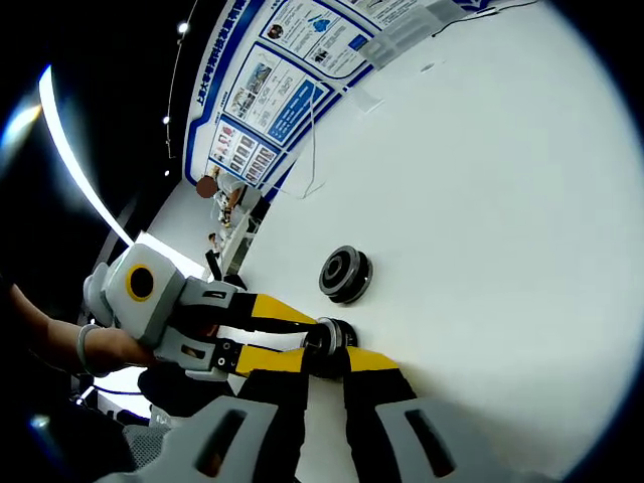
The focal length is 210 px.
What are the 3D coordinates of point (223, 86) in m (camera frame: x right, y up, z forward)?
(-1.281, 2.049, 1.862)

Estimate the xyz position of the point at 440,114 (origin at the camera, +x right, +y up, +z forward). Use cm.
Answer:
(12.7, 15.0, 17.7)

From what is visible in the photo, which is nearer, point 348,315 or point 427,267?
point 427,267

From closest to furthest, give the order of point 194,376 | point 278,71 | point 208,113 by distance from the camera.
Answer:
point 194,376, point 278,71, point 208,113

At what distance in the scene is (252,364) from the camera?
11.3cm

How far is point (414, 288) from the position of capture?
0.12m

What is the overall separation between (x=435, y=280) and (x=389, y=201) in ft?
0.31

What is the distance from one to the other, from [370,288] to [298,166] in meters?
0.70

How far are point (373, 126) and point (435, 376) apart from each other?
375mm

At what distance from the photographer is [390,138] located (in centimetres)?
24.3

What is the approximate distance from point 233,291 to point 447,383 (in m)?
0.15

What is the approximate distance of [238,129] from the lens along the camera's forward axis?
8.180 ft

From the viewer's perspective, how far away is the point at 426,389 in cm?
7.6

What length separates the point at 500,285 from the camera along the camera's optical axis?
7.3 cm

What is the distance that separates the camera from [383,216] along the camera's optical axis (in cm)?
17.7

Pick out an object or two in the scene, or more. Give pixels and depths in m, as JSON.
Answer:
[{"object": "wheel", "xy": [325, 337], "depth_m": 0.128}]

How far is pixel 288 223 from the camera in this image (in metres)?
0.42

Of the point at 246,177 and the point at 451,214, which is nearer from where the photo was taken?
the point at 451,214
